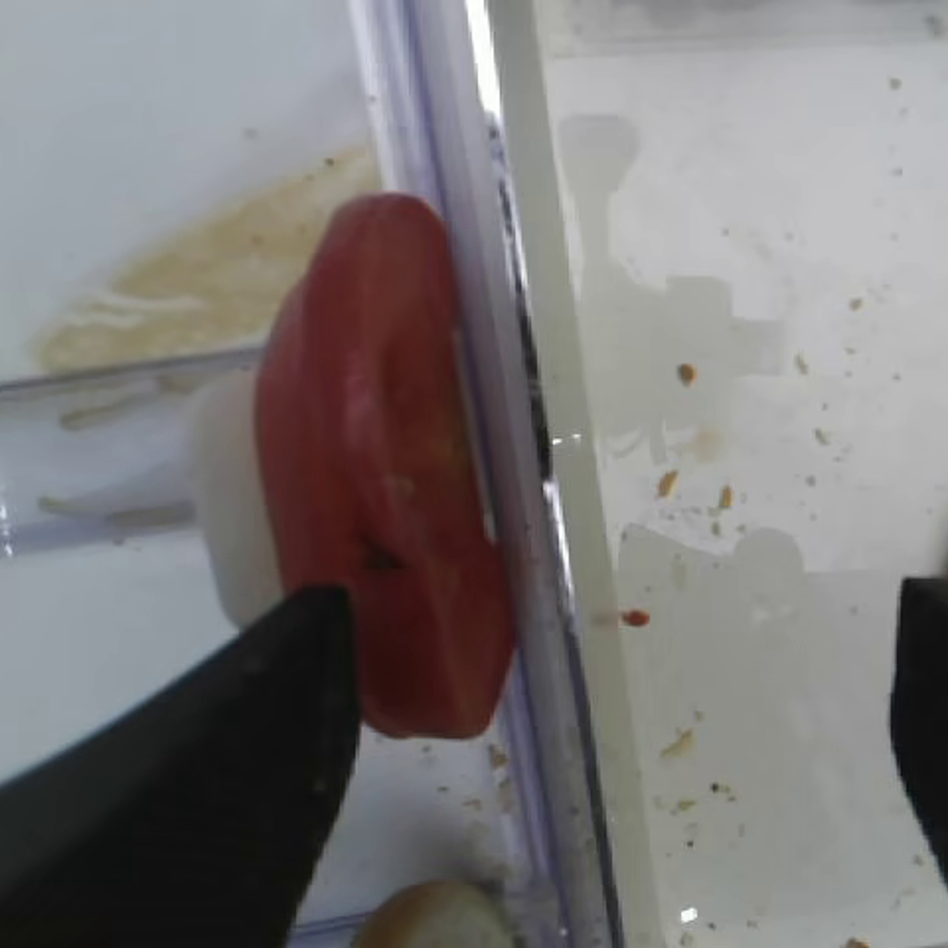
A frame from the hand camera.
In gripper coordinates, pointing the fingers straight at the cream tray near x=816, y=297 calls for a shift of 40 mm to the right and 24 mm up.
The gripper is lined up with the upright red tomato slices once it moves 35 mm to the left and 5 mm up.
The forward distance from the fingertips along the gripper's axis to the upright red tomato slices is 22 mm.
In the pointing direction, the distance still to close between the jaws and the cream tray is 89 mm.
